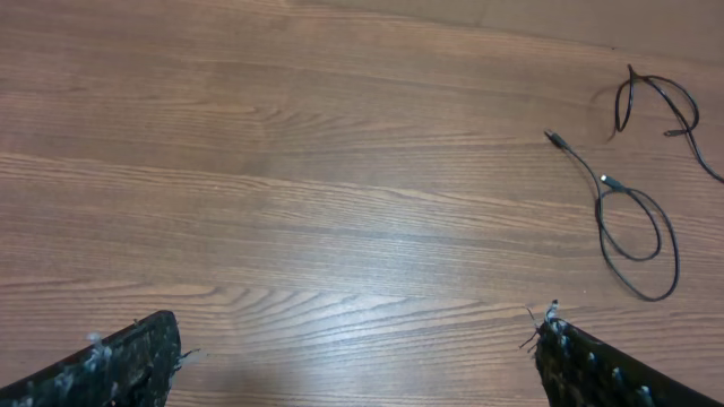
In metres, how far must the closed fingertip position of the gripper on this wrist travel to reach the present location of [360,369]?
0.404

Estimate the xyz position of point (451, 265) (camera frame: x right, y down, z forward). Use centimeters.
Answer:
(12.7, 8.8, 53.1)

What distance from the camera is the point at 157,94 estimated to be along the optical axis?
1.858ft

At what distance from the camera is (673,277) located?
0.576 meters

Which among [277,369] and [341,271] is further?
[341,271]

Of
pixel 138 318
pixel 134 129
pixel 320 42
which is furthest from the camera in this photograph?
pixel 320 42

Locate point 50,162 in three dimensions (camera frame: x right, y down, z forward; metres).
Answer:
(-0.432, -0.058, 0.502)

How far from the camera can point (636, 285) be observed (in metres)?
0.561

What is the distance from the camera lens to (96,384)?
0.219 ft

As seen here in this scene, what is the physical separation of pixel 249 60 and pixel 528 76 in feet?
1.686

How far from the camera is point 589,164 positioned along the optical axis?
637mm

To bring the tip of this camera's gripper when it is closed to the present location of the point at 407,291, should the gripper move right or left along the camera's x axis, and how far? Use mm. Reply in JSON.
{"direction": "right", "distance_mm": 62}

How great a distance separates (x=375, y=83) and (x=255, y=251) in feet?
1.146

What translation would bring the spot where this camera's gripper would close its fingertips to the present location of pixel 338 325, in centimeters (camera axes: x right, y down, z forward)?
(-3.1, 12.3, 38.1)

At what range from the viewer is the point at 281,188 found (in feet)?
1.762

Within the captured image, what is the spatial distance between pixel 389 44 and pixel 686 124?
59.9cm

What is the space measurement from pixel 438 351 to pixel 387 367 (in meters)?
0.072

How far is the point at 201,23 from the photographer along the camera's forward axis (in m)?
0.631

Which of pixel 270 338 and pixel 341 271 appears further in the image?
pixel 341 271

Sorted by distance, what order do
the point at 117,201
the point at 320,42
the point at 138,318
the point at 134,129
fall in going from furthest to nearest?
the point at 320,42 → the point at 134,129 → the point at 117,201 → the point at 138,318

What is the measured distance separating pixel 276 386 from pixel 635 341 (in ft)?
1.659

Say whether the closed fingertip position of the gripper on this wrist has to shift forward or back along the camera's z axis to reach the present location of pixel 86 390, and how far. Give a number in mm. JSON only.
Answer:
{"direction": "back", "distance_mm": 31}

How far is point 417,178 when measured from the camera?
577mm

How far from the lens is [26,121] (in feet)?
1.702

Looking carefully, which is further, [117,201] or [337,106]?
[337,106]

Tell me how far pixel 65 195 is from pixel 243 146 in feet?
0.792

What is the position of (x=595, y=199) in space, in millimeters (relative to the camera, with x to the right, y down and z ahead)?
(389, -8, 611)
